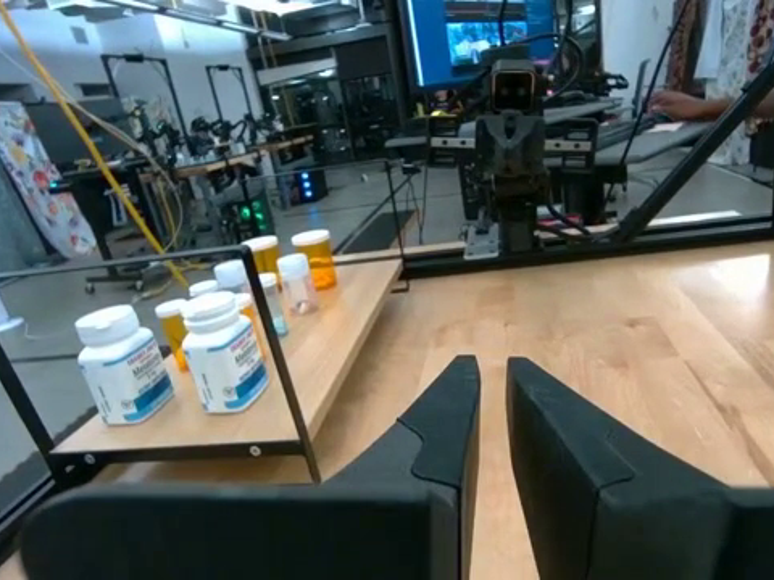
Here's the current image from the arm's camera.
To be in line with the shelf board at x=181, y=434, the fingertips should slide 7.8 inches left.
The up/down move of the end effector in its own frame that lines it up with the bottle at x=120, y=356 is 4.5 inches down.
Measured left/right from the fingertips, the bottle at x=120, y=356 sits 9.6 inches left.
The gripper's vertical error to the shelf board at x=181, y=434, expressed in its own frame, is 6.5 inches down.
